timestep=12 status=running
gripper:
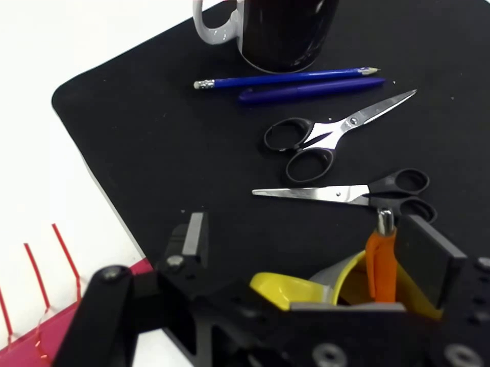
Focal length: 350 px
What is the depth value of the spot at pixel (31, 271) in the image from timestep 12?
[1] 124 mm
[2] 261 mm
[2] 261 mm
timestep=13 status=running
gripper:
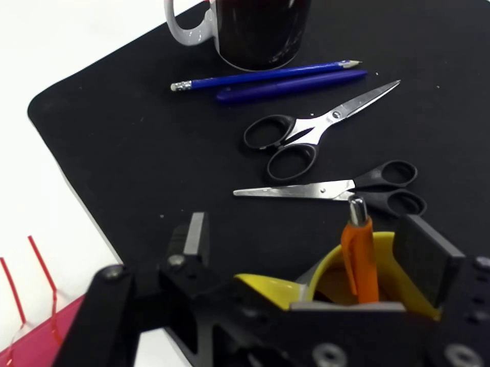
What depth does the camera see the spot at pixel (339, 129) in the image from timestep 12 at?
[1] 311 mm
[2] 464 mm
[1] 311 mm
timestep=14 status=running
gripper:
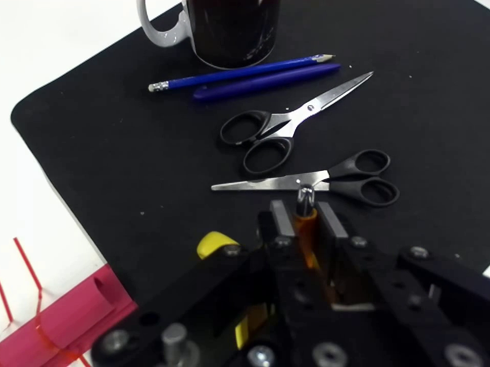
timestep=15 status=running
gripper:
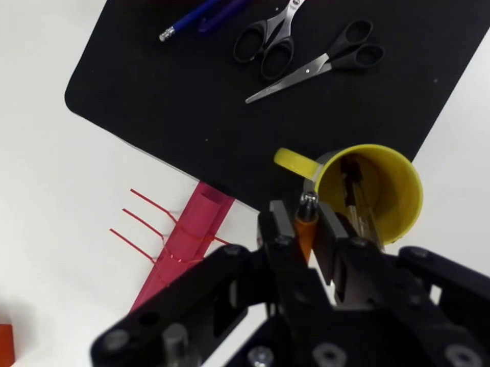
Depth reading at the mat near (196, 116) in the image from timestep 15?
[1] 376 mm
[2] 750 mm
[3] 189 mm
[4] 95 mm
[1] 376 mm
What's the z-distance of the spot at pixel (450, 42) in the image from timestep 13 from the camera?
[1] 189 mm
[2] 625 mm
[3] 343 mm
[3] 343 mm
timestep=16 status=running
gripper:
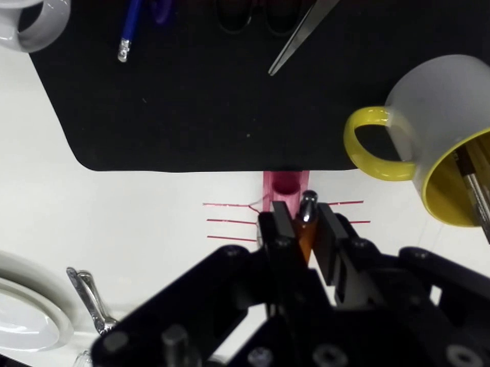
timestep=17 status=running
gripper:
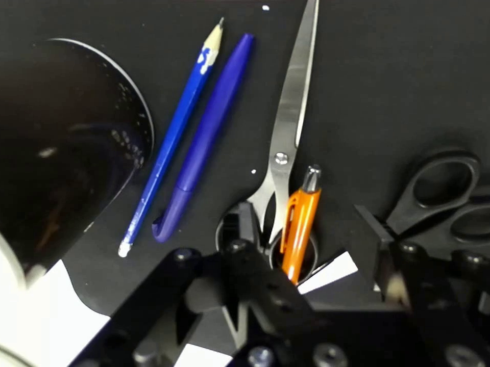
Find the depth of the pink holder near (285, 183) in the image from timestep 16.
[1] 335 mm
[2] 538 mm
[1] 335 mm
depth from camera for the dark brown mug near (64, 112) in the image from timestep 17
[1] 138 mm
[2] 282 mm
[1] 138 mm
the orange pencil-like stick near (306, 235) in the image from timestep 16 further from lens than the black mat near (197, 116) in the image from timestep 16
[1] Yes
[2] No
[2] No
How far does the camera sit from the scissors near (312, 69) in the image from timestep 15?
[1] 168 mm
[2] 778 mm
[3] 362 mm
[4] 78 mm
[3] 362 mm
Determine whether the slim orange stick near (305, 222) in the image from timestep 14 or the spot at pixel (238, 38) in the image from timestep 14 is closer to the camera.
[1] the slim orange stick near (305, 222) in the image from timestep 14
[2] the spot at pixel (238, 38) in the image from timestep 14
[1] the slim orange stick near (305, 222) in the image from timestep 14
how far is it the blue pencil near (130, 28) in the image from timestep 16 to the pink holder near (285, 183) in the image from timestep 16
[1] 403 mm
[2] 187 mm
[2] 187 mm
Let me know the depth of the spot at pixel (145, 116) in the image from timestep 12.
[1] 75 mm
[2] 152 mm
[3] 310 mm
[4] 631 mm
[3] 310 mm
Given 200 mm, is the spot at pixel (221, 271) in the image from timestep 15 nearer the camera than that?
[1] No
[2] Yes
[2] Yes
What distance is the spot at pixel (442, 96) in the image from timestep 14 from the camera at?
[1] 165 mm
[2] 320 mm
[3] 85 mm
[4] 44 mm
[2] 320 mm
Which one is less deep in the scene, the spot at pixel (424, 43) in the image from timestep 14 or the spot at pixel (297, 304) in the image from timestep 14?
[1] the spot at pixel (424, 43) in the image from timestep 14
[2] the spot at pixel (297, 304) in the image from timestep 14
[2] the spot at pixel (297, 304) in the image from timestep 14
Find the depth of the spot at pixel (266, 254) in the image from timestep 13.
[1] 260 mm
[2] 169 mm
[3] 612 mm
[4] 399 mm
[1] 260 mm
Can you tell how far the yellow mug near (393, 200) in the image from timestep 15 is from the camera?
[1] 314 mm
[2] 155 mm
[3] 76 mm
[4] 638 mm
[1] 314 mm
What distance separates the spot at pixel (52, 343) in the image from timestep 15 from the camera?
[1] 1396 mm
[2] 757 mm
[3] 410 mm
[3] 410 mm
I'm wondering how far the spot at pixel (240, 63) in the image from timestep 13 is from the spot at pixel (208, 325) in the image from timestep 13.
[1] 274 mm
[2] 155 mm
[1] 274 mm
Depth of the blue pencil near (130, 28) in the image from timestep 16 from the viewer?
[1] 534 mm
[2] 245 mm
[2] 245 mm
